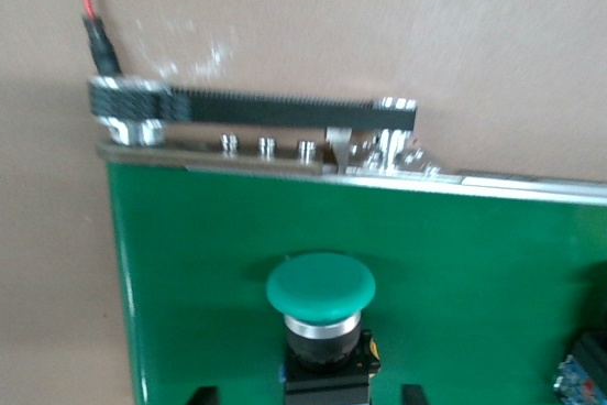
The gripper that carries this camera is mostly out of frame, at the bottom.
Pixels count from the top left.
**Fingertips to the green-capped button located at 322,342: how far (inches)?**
1.0 in.

